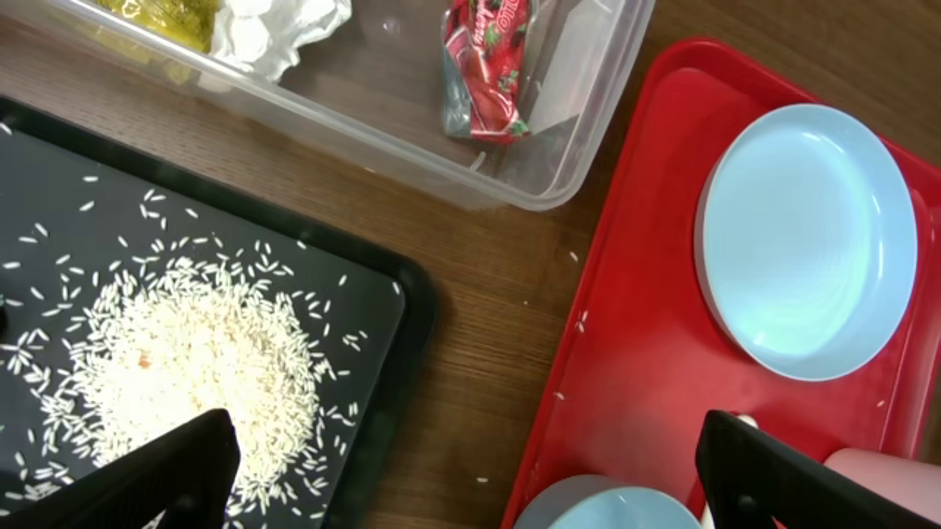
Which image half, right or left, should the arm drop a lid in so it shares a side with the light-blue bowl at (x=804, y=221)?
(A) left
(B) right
(B)

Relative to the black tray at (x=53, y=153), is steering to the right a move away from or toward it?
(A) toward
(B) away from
(B)

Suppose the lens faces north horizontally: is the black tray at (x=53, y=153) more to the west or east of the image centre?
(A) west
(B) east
(A)

